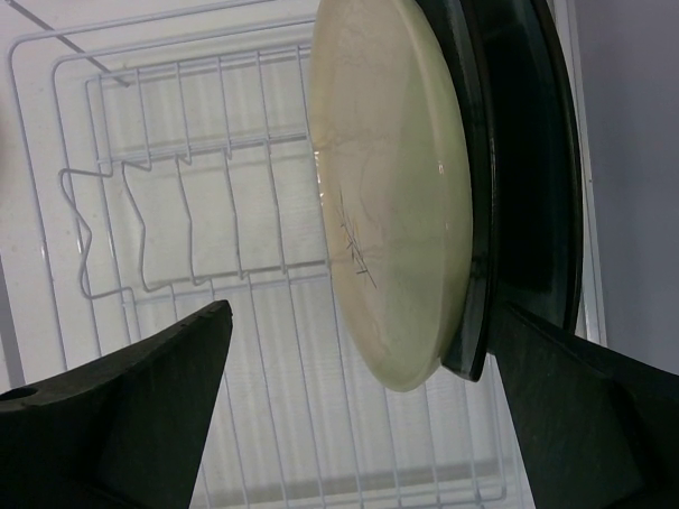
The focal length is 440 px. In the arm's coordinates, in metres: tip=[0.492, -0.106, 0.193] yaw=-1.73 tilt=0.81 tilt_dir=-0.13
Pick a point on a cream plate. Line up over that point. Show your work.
Cream plate: at (387, 184)
Going straight down, the gripper lands at: (365, 278)
Offset right in the image: about 0.011 m
Offset up in the image: about 0.048 m
Image right, in the arm's axes = (cos(yaw), sin(yaw)) = (cos(-1.73), sin(-1.73)) = (-0.159, -0.987)
Image up, in the arm's axes = (-sin(yaw), cos(yaw)) = (0.987, -0.159)
Move = offset right * image right + offset up * image up = 0.011 * (-0.159, -0.987) + 0.048 * (0.987, -0.159) = (0.046, -0.018) m
New position = tip + move = (0.492, -0.106) + (0.046, -0.018) = (0.538, -0.124) m
Length of the move = sqrt(0.046^2 + (-0.018)^2) = 0.049 m
Lined up before moving (within 0.02 m)? 0.049 >= 0.02, so no
